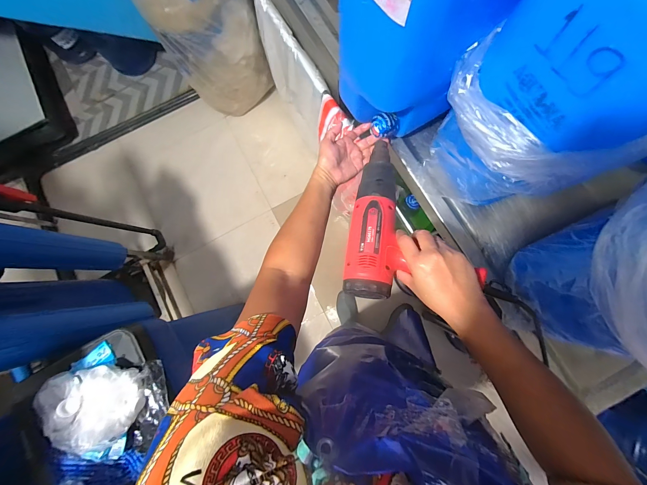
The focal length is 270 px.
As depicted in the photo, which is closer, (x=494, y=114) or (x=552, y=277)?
(x=494, y=114)

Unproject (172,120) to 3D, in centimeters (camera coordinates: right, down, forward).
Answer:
(-87.3, -70.4, 157.6)

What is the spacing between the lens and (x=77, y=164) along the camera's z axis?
1.566 meters

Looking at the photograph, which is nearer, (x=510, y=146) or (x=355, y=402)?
(x=355, y=402)

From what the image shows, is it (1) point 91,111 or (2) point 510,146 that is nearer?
(2) point 510,146

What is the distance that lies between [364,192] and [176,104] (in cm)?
161.1

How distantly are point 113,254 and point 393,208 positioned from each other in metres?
1.755

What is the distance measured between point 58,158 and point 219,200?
3.229 feet

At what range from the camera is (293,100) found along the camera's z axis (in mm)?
1172

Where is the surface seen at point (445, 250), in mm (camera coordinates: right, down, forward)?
(158, 10, 353)

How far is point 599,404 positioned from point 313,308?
42.59 inches

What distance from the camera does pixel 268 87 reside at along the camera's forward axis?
1430 mm

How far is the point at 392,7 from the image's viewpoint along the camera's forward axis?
27.3cm

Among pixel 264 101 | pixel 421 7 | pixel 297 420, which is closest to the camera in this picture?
pixel 297 420

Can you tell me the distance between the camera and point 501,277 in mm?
501

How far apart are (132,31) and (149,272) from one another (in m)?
1.392

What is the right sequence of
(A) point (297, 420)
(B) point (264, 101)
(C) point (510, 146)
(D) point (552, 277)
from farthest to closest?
(B) point (264, 101) → (D) point (552, 277) → (C) point (510, 146) → (A) point (297, 420)

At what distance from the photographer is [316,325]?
138.0cm

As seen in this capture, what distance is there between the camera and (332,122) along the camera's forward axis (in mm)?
895

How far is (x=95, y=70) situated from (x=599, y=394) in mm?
2478

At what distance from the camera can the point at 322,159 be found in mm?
511

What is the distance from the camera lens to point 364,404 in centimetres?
26.6

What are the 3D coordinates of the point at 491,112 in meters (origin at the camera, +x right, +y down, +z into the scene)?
(0.182, -0.141, 0.296)
